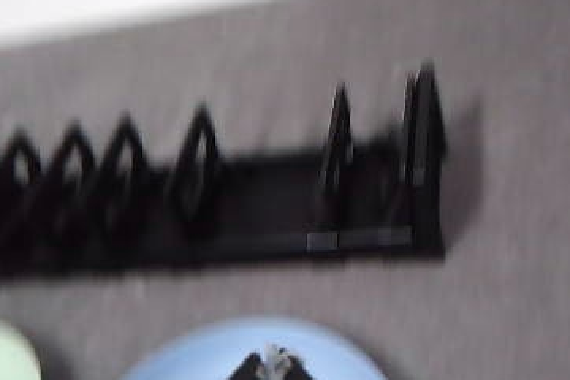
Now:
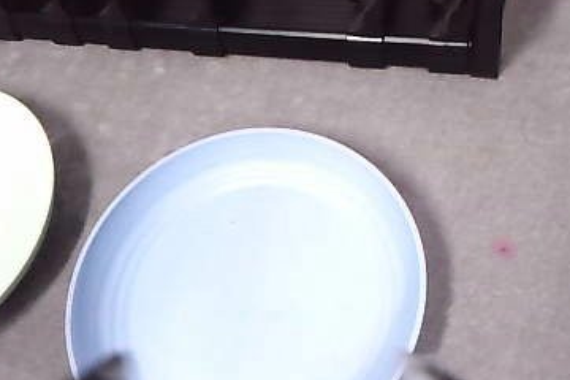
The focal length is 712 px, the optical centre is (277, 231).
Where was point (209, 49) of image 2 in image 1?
[184, 270]
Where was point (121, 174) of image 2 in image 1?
out of view
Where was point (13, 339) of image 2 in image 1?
out of view
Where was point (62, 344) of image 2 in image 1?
out of view
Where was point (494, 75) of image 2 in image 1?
[441, 260]
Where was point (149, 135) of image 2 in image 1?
[132, 350]
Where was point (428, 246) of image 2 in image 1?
out of view
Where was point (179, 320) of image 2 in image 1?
out of view
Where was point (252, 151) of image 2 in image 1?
[230, 348]
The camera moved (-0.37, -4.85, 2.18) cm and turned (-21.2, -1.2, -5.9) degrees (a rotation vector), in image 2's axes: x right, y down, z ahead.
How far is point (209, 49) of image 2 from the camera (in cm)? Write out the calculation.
Match in image 1: (184, 270)
Lens distortion: small
Corrected for the turn = (184, 270) rotated by (21.2, 1.2, 5.9) degrees = (205, -10)
Shift in y = -10 - 49 = -59 px
Pixels from centre = -10 - 231 = -241 px
Depth = (focal length * move down - pixels from centre * move ahead) / shift = (712 * (-4.85) - (-241) * 2.18) / (-59) = (-3453.2 - (-525.38)) / (-59) = -2927.82 / (-59) = 49.6 cm
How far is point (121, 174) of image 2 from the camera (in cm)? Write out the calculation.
Match in image 1: out of view, so can't triangulate
Estimated depth ≈ 46.6 cm
